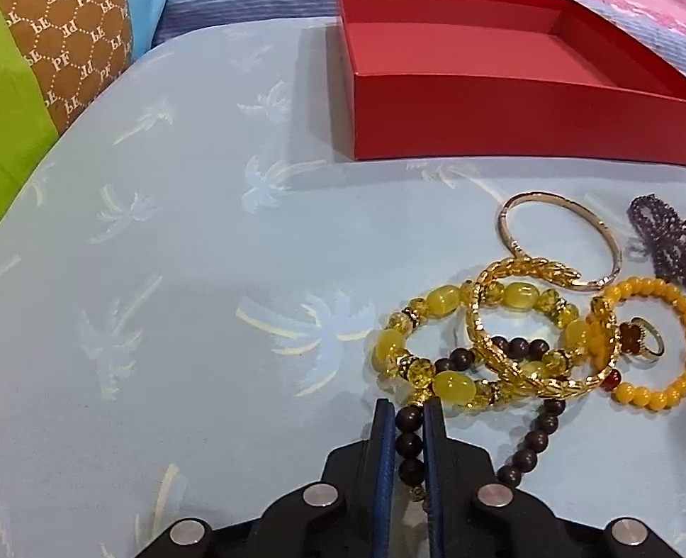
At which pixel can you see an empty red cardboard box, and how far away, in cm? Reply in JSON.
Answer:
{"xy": [520, 121], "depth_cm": 19.9}

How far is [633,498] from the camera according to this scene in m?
0.109

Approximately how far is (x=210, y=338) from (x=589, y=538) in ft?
0.457

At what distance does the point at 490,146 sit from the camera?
213 millimetres

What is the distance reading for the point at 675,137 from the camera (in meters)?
0.206

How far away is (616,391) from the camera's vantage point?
133mm

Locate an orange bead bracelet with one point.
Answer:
(662, 344)

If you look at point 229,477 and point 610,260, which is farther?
point 610,260

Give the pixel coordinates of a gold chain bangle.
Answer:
[538, 327]

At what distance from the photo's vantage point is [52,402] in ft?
0.465

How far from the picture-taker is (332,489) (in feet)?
0.237

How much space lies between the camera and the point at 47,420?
0.137m

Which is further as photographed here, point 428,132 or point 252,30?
point 252,30

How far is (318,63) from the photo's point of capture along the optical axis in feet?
1.014

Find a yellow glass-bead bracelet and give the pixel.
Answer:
(442, 347)

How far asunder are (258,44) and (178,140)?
16.1cm

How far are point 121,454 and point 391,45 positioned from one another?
13.49 inches

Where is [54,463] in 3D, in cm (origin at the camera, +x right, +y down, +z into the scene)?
(-11.1, 6.5, 12.6)

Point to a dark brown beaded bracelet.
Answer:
[530,443]

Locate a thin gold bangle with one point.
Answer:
[560, 237]

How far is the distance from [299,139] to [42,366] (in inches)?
6.97

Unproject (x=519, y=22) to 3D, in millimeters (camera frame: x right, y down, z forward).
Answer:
(167, -264, 360)

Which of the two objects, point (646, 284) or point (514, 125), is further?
point (514, 125)
